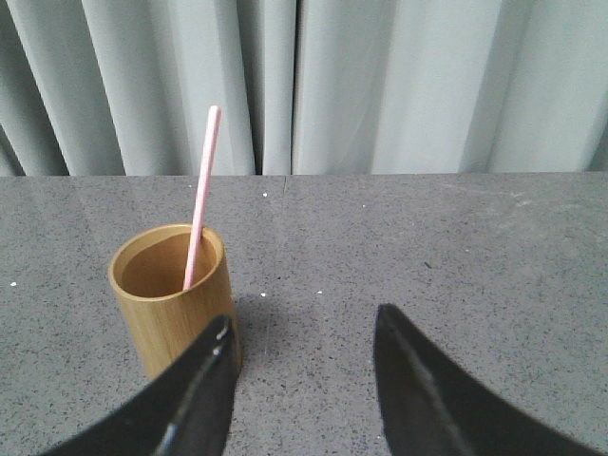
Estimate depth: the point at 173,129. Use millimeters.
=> Roughly 678mm from the viewpoint.
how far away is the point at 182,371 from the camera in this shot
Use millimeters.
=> Depth: 85mm.
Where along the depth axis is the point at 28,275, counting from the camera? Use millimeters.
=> It's roughly 516mm from the lens.
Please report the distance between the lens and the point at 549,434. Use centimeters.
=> About 6.3cm.
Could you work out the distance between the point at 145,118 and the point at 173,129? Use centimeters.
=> It's about 4.7cm.
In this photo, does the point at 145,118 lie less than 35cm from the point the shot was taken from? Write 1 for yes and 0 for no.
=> 0
